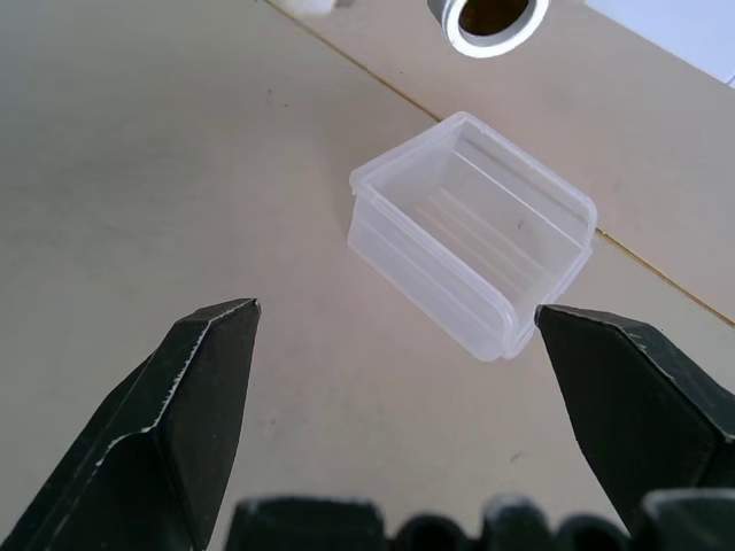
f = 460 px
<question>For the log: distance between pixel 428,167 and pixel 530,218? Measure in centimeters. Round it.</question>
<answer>7</answer>
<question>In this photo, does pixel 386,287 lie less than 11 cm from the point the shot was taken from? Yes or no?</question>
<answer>no</answer>
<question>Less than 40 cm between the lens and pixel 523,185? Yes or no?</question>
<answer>yes</answer>
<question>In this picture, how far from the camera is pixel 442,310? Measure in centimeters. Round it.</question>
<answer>22</answer>
